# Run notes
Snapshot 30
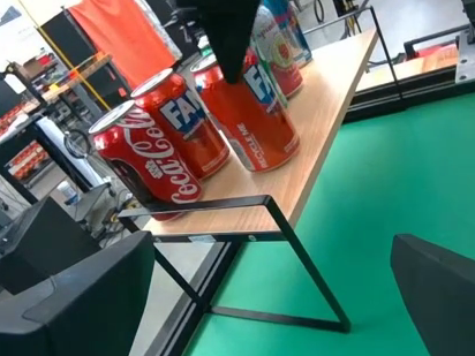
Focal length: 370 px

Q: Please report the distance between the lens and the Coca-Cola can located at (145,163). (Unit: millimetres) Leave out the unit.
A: 359
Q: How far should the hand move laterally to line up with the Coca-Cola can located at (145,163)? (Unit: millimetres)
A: 101 left
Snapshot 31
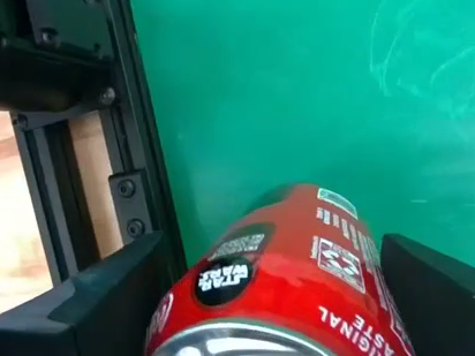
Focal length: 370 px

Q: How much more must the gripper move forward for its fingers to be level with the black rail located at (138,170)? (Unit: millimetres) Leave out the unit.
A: 72
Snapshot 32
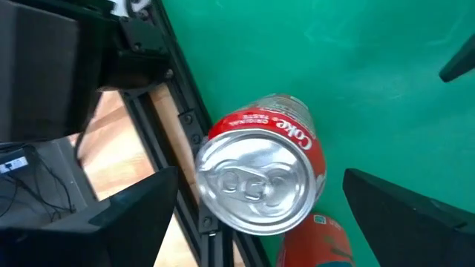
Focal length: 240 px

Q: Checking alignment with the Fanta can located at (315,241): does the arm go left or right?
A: right
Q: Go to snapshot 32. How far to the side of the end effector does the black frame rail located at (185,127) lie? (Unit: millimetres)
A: 60 left
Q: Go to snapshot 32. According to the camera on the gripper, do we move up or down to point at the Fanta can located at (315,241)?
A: down
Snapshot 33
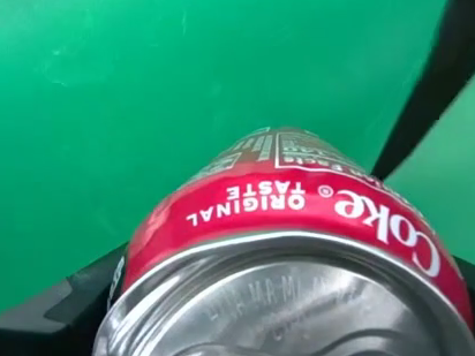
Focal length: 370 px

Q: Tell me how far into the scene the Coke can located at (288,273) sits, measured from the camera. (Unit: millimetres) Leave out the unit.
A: 58
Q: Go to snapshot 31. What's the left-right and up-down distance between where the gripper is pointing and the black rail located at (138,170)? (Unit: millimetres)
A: 58 left, 1 up
